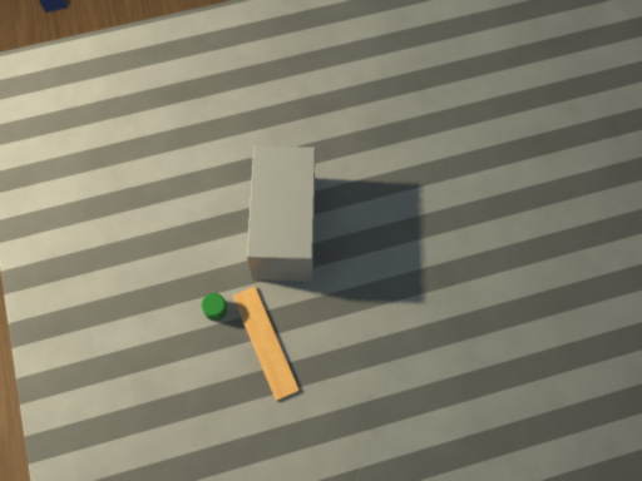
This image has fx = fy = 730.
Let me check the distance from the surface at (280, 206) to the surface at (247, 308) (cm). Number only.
11
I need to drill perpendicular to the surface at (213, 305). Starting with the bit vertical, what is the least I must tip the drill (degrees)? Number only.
0
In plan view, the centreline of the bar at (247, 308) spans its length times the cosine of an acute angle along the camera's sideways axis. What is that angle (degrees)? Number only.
66
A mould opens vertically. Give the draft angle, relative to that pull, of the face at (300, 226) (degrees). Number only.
90
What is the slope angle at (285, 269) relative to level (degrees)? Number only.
90
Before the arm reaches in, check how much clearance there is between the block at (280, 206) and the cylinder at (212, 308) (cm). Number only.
3
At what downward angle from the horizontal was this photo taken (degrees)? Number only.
70
